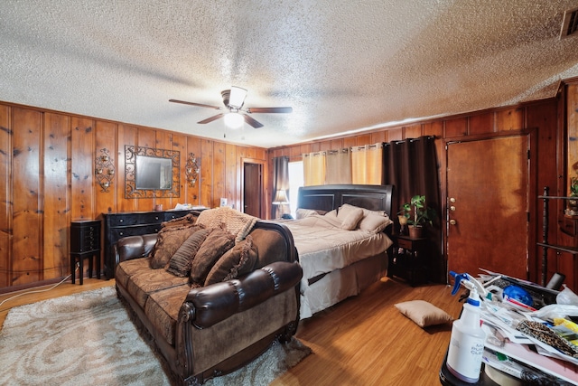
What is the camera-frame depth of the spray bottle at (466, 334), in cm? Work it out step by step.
Opposite edges: (468, 274), (463, 381)
Real size across the line of sight ≈ 33.4 cm
Size in pixels = √((468 - 463)² + (381 - 274)²) = 107 px
Focal length ≈ 230 px
Depth = focal length × real size / size in pixels = 230 × 33.4 / 107 = 71.8 cm
